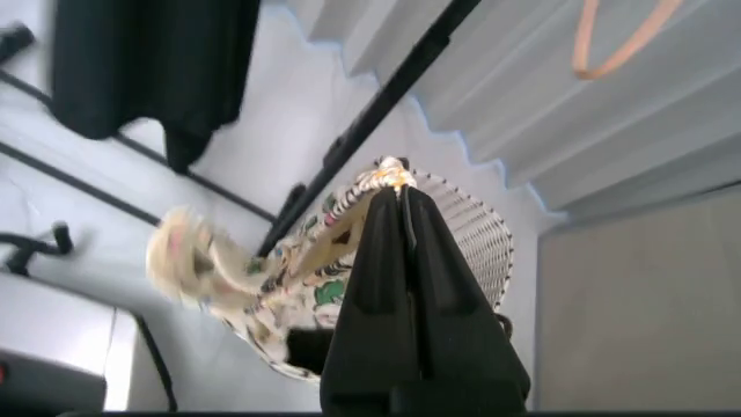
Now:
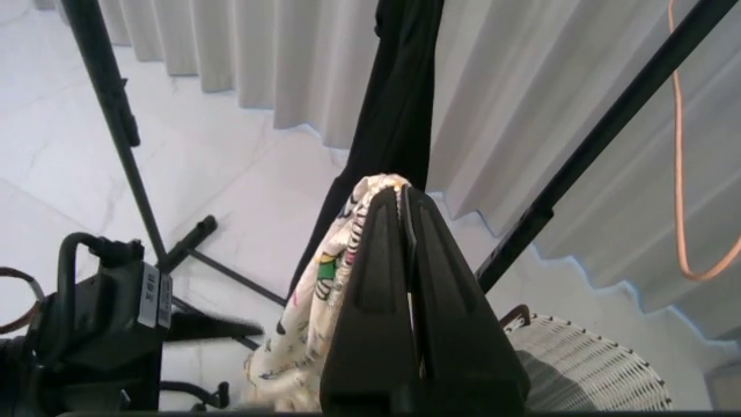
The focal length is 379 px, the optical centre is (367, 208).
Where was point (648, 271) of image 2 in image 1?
[519, 149]
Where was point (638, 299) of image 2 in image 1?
[505, 176]
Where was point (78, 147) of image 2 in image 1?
out of view
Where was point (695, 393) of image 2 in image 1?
[529, 249]
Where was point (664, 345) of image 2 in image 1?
[515, 214]
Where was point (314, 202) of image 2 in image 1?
hidden
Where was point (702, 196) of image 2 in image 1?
[580, 79]
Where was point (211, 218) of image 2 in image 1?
[28, 29]
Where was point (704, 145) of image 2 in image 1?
[597, 25]
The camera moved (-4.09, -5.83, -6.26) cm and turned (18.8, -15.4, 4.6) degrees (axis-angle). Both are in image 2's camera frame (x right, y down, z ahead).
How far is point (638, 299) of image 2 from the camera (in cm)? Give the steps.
Match in image 1: (505, 176)
Lens distortion: small
With the camera's turn undone = (505, 176) rotated by (-18.8, 15.4, -4.6) degrees = (644, 290)
Disparity in y = 290 - 299 = -9 px, too small to triangulate
Estimated depth ~ 132.6 cm
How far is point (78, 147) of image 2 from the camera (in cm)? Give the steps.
Match in image 1: out of view, so can't triangulate
Estimated depth ~ 126.1 cm
